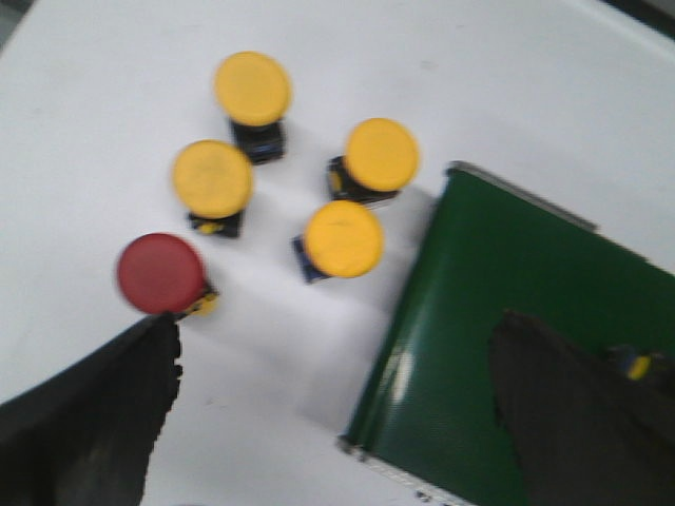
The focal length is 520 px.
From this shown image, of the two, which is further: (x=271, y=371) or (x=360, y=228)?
(x=271, y=371)

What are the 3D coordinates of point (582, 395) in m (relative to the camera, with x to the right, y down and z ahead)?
(0.038, 0.026, 0.081)

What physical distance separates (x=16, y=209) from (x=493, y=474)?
0.961 ft

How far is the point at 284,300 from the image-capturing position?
1.029ft

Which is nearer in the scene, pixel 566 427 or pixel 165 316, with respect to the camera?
pixel 566 427

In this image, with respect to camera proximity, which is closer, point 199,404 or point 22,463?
point 22,463

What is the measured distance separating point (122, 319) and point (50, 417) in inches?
9.73

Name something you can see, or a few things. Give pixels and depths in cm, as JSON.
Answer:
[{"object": "white table", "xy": [507, 74], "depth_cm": 36.8}]

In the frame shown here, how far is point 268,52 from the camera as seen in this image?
0.343 meters

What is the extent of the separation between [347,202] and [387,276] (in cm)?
8.7

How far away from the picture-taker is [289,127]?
0.336 m

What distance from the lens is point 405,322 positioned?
0.254 m

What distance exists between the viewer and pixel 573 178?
35.9 centimetres

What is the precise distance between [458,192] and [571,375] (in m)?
0.193

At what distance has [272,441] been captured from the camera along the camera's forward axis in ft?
0.979

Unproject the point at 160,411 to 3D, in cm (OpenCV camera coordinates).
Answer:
(-3.6, 3.7, 10.7)

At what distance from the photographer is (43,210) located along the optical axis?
11.91 inches

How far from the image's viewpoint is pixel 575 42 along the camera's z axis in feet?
1.252
